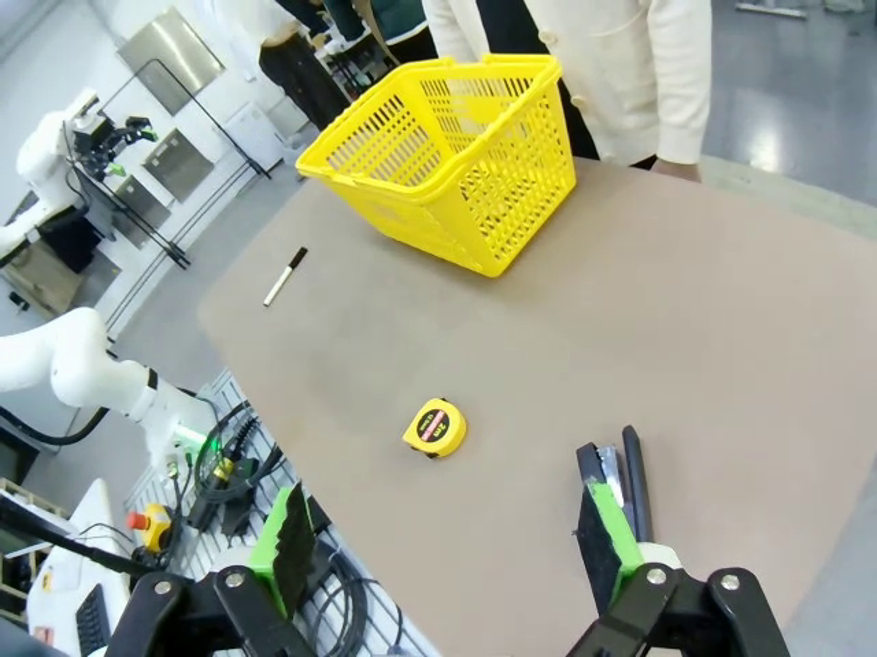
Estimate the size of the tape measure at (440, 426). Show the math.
Actual span ≈ 5.9 cm
Edge pixels: (423, 452), (455, 405)
Span in pixels = √((455 − 423)² + (452 − 405)²) = 57 px
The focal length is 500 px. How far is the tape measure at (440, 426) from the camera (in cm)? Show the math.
Distance from the camera = focal length × actual span / span in pixels = 500 × 5.9 / 57 = 51.8 cm
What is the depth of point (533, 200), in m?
0.59
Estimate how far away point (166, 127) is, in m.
3.55
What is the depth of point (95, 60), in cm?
284.7
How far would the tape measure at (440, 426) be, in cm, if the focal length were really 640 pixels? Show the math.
Distance from the camera = focal length × actual span / span in pixels = 640 × 5.9 / 57 = 66.2 cm
